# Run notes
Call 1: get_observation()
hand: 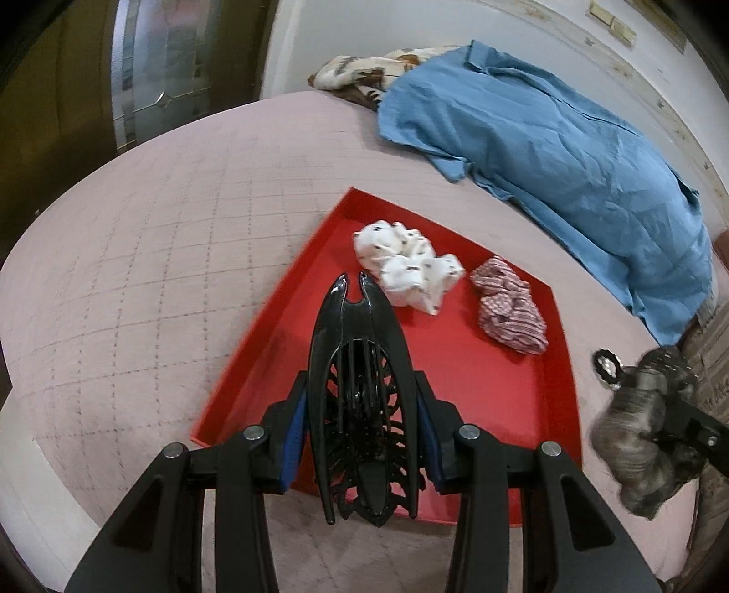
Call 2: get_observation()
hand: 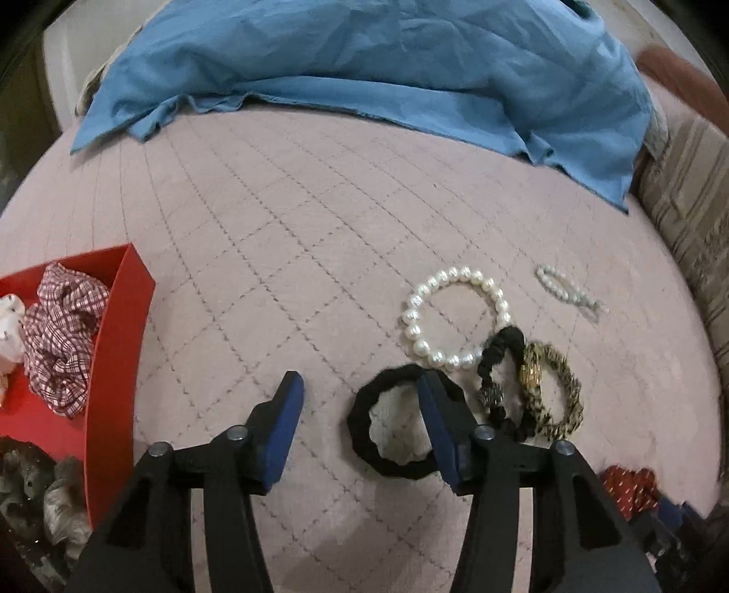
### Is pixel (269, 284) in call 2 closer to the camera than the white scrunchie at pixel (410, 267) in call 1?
Yes

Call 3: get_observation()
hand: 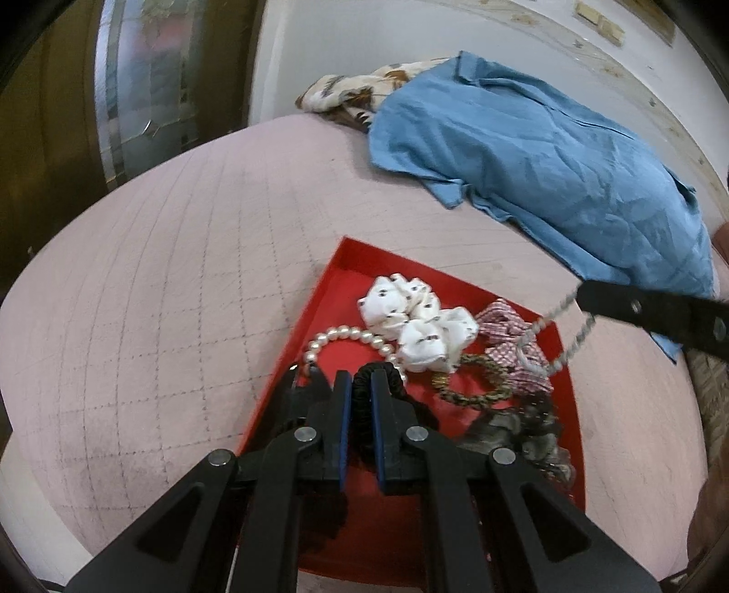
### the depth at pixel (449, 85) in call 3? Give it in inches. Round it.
19 in

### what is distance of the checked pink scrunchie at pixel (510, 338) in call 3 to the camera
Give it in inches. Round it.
8 in

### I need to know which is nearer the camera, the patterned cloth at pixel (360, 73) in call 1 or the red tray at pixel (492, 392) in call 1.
The red tray

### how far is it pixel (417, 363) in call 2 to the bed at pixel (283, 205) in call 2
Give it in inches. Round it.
5 in

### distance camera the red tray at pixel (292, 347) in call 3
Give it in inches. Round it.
6 in

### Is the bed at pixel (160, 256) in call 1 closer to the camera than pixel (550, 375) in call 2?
No

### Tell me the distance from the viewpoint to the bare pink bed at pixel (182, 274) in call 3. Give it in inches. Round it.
8 in

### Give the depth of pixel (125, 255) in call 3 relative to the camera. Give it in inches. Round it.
8 in

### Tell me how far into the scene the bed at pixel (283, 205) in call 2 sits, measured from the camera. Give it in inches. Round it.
7 in

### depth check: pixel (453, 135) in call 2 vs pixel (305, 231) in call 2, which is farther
Pixel (453, 135) in call 2

